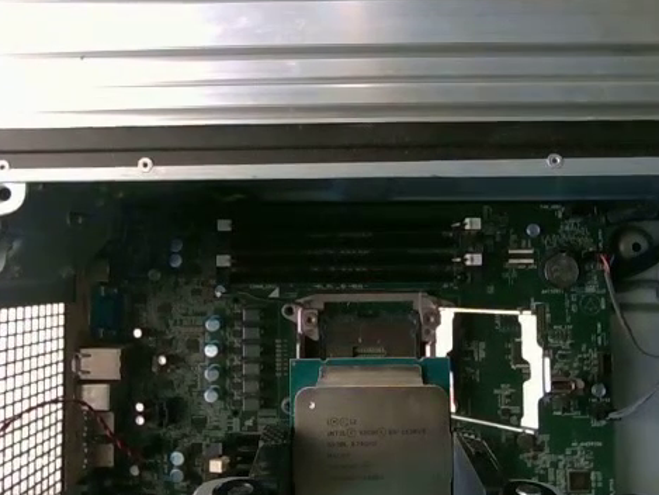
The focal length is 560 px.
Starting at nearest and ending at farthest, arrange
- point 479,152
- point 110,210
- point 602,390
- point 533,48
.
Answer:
1. point 479,152
2. point 110,210
3. point 602,390
4. point 533,48

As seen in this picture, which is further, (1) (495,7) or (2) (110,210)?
(1) (495,7)

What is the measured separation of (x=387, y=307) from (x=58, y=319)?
18.4cm

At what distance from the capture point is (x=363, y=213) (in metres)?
0.339

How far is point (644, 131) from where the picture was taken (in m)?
0.185

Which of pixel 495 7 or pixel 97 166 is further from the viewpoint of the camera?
pixel 495 7

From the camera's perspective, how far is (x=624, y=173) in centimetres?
18.6

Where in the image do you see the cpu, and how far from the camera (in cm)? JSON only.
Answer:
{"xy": [367, 450], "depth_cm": 15.3}

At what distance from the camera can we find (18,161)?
0.194 meters

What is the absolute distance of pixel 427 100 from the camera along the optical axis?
1.170 feet

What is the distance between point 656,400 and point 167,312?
0.308 meters

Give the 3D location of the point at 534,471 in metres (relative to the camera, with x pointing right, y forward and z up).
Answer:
(0.122, 0.330, -0.133)

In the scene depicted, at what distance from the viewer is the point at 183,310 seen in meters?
0.342

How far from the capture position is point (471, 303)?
1.100 ft

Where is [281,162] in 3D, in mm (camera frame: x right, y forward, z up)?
(-16, 190, 29)

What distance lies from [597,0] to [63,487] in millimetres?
436

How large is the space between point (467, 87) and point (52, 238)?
0.258m

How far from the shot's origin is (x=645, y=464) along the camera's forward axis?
341 millimetres
